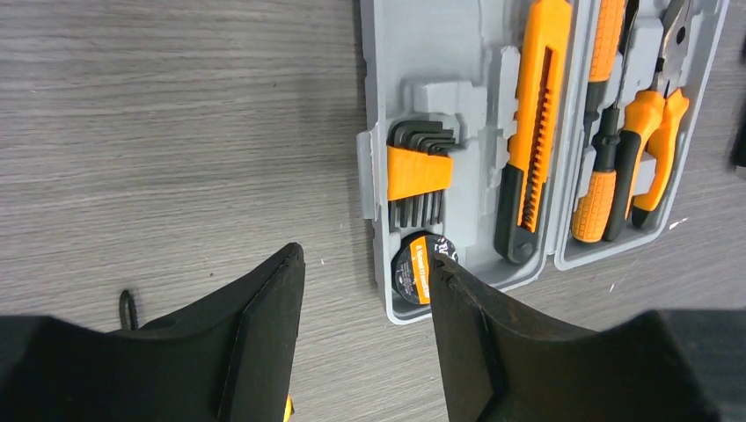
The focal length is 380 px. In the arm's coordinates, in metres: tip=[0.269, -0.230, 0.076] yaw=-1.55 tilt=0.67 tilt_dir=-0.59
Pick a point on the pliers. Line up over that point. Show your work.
Pliers: pixel (656, 133)
Going straight down, the gripper lands at: (316, 208)
Offset right in the image ≈ 0.244 m
Offset up in the image ≈ 0.031 m
Image right, in the arm's axes = (cos(yaw), sin(yaw)) = (cos(-1.55), sin(-1.55)) = (0.021, -1.000)
Image up, in the arm's axes = (-sin(yaw), cos(yaw)) = (1.000, 0.021)
Move = offset right · image right + offset up · image up = 0.244 · (0.021, -1.000) + 0.031 · (1.000, 0.021) = (0.036, -0.243) m
Target = tip + move = (0.269, -0.230) + (0.036, -0.243) = (0.305, -0.473) m
Length of the move = √(0.036² + (-0.243)²) = 0.246 m
Lined up before moving (within 0.02 m)? 0.246 ≥ 0.02, so no
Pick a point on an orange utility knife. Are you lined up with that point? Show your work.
Orange utility knife: pixel (533, 133)
Going straight down, the gripper lands at: (316, 208)
Offset right in the image ≈ 0.122 m
Offset up in the image ≈ 0.037 m
Image right, in the arm's axes = (cos(yaw), sin(yaw)) = (cos(-1.55), sin(-1.55)) = (0.021, -1.000)
Image up, in the arm's axes = (-sin(yaw), cos(yaw)) = (1.000, 0.021)
Move = offset right · image right + offset up · image up = 0.122 · (0.021, -1.000) + 0.037 · (1.000, 0.021) = (0.040, -0.121) m
Target = tip + move = (0.269, -0.230) + (0.040, -0.121) = (0.309, -0.351) m
Length of the move = √(0.040² + (-0.121)²) = 0.127 m
Lined up (within 0.02 m)? 0.127 ≥ 0.02, so no
